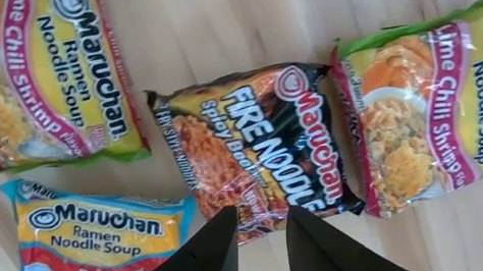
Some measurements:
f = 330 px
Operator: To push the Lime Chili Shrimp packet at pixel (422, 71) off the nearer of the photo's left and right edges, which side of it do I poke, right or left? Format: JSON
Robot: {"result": "left"}
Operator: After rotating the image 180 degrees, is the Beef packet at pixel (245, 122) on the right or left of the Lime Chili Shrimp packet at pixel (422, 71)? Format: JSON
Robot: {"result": "right"}
